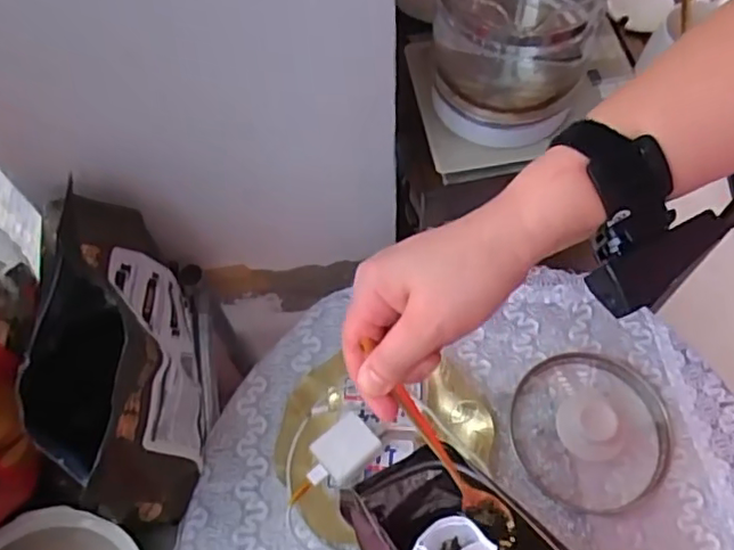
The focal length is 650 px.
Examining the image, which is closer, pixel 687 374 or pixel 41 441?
pixel 41 441

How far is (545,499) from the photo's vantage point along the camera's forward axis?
59.8cm

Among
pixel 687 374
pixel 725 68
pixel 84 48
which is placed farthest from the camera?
pixel 687 374

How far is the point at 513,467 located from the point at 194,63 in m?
0.463

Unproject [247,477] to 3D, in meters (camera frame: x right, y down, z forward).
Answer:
(-0.113, 0.193, 0.621)

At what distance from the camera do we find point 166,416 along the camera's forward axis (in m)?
0.555

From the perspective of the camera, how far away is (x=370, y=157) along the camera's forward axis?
2.212ft

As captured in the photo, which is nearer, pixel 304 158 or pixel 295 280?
pixel 304 158

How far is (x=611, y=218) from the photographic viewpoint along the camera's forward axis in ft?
1.049

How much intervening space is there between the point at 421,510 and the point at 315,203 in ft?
1.280

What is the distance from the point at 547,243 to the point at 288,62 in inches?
12.90

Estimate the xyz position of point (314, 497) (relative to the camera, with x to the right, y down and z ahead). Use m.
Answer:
(-0.048, 0.202, 0.590)

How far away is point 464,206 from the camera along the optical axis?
0.612 meters

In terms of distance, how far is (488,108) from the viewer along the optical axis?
2.067 ft

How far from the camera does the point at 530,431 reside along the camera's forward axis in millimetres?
633

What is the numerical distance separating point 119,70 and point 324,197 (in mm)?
244

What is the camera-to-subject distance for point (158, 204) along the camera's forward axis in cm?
66.0

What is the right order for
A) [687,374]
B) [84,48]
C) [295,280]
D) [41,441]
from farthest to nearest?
[295,280] → [687,374] → [84,48] → [41,441]

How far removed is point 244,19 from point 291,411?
0.357 metres

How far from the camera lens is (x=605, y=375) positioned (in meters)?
0.657

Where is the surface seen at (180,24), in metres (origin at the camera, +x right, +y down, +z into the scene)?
(-0.146, -0.196, 0.512)

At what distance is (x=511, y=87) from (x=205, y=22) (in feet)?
0.964

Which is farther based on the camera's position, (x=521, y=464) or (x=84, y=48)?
(x=521, y=464)
